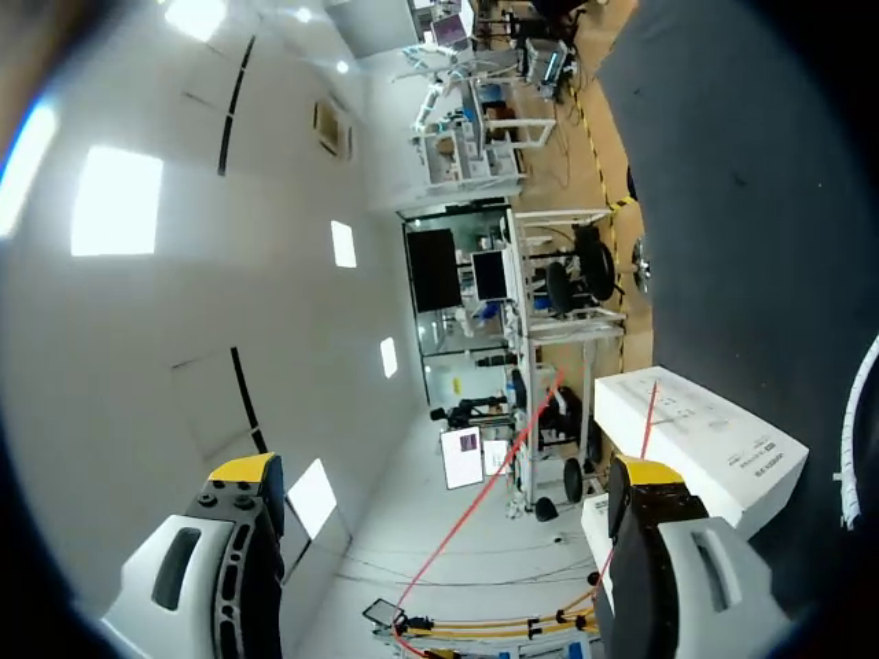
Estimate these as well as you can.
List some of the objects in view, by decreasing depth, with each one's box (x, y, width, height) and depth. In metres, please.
- ceiling light panel: [379, 338, 19, 40], 4.811 m
- ceiling light panel: [331, 221, 26, 47], 3.461 m
- computer monitor: [483, 439, 27, 37], 2.458 m
- computer monitor: [441, 427, 42, 63], 2.426 m
- large black screen: [407, 229, 54, 83], 2.147 m
- ceiling light panel: [287, 459, 49, 81], 2.137 m
- computer monitor: [471, 250, 40, 51], 2.051 m
- white workbench: [507, 209, 118, 298], 1.880 m
- black office chair: [534, 459, 50, 63], 1.608 m
- black office chair: [536, 227, 86, 89], 1.413 m
- white cardboard box: [581, 494, 33, 116], 0.336 m

